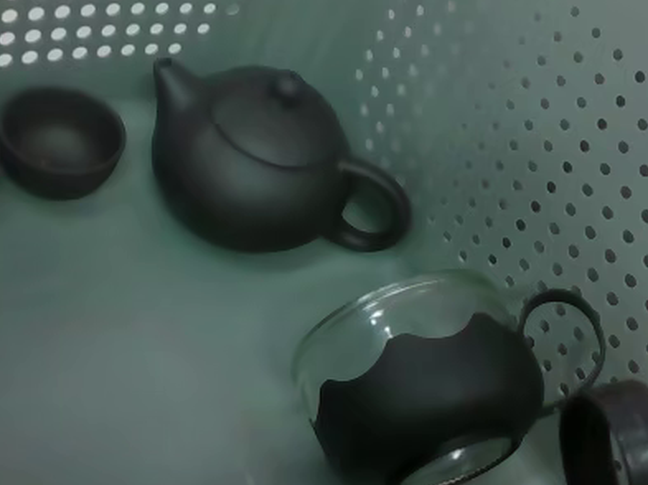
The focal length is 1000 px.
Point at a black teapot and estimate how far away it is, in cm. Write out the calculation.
Location: (258, 170)
Edges: (281, 71), (281, 249)
Apparent size = 249 − 71 = 178 px
Actual size ≈ 6.8 cm
Distance = focal length × actual size ÷ apparent size = 1000 × 6.8 ÷ 178 = 38.2 cm
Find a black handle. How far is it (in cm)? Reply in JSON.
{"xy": [345, 235], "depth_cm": 40.8}
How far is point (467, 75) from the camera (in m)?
0.37
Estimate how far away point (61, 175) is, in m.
0.36
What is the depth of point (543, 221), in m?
0.35
